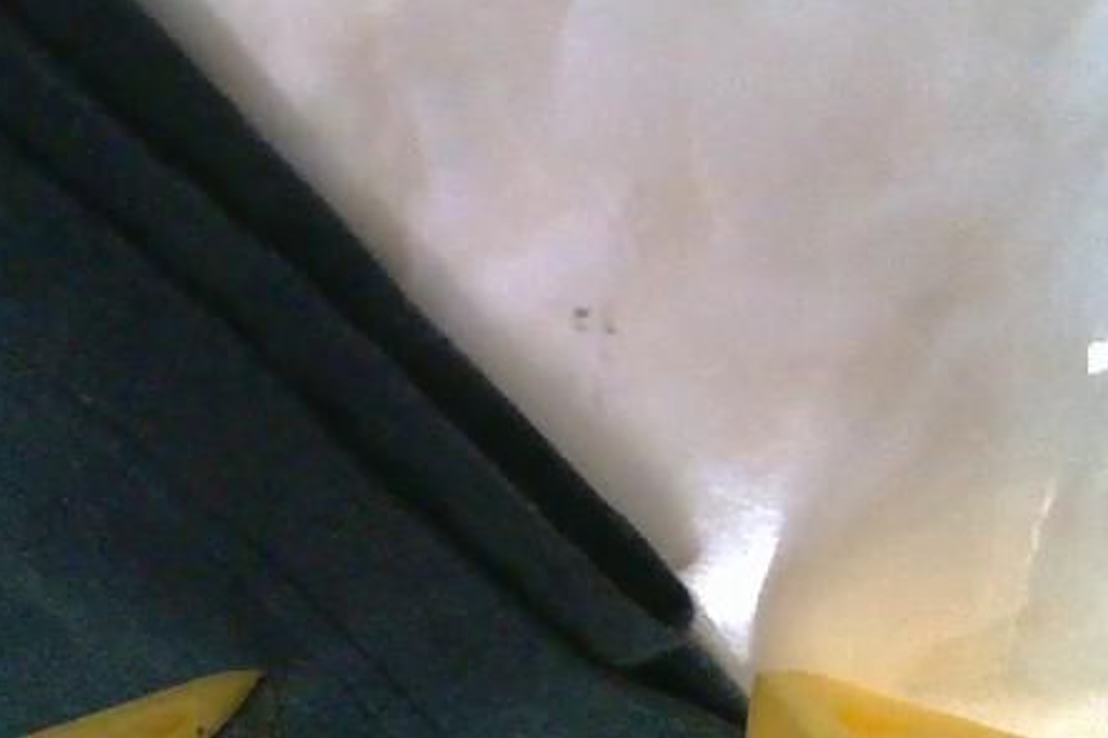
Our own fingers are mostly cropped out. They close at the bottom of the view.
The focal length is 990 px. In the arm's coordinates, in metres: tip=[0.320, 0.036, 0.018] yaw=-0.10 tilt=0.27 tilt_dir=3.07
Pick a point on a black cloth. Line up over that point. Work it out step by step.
Black cloth: at (83, 426)
Spot straight below the gripper: (519, 706)
Gap right in the picture: about -0.040 m
Gap up in the picture: about 0.027 m
Picture right, in the arm's axes = (cos(yaw), sin(yaw)) = (cos(-0.10), sin(-0.10)) = (0.995, -0.100)
Picture up, in the arm's axes = (-sin(yaw), cos(yaw)) = (0.100, 0.995)
Move = gap right * picture right + gap up * picture up = -0.040 * (0.995, -0.100) + 0.027 * (0.100, 0.995) = (-0.037, 0.031) m
Goal = tip + move = (0.320, 0.036) + (-0.037, 0.031) = (0.283, 0.067) m
Distance to move = sqrt((-0.037)^2 + 0.031^2) = 0.048 m
Lined up before the move (within 0.02 m)? 0.048 >= 0.02, so no
